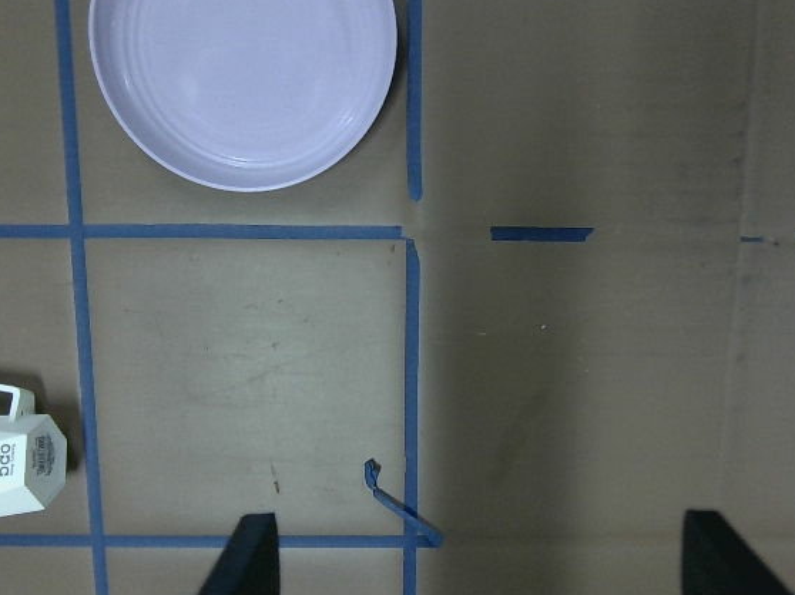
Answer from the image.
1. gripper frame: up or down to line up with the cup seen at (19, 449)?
Down
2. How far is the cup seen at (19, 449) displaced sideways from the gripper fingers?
Left by 288 mm
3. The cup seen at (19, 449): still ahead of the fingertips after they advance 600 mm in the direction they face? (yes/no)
No
